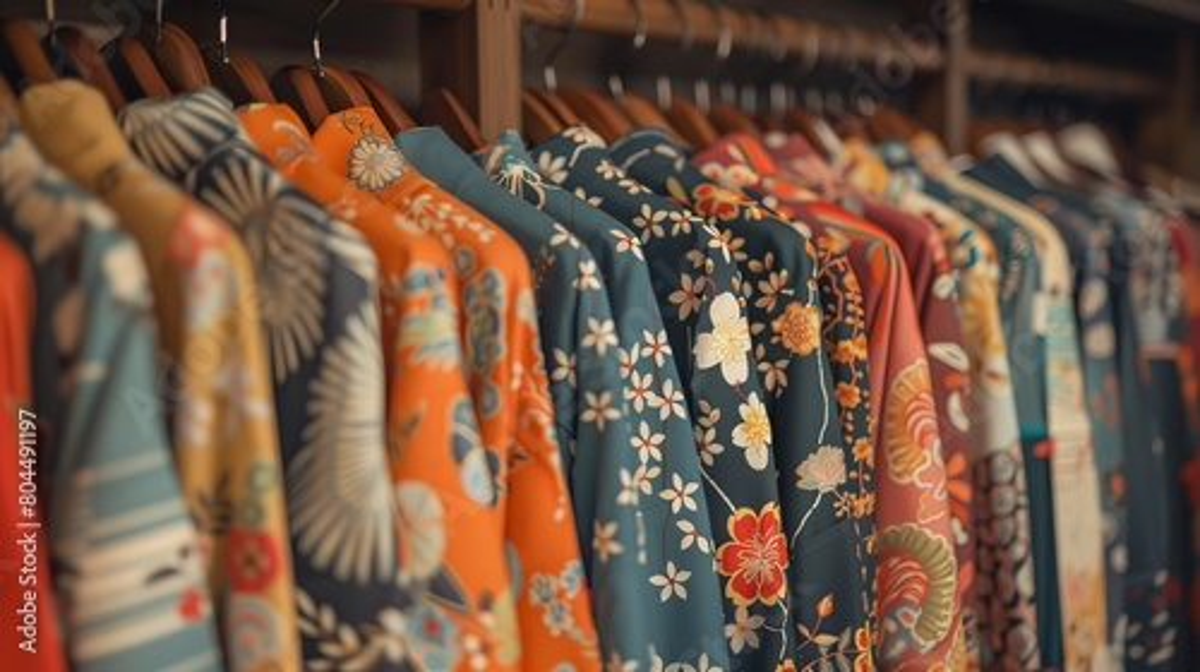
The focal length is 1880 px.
Looking at the wooden hanger seen at <87, 63> and the spot at <874, 279>, what sits nearer the lens is the wooden hanger seen at <87, 63>.
The additional distance from the camera to the spot at <382, 183>, beyond the spot at <315, 274>, is 0.25 m.
In this image, the depth of the spot at <104, 428> is roughly 1.36 m.
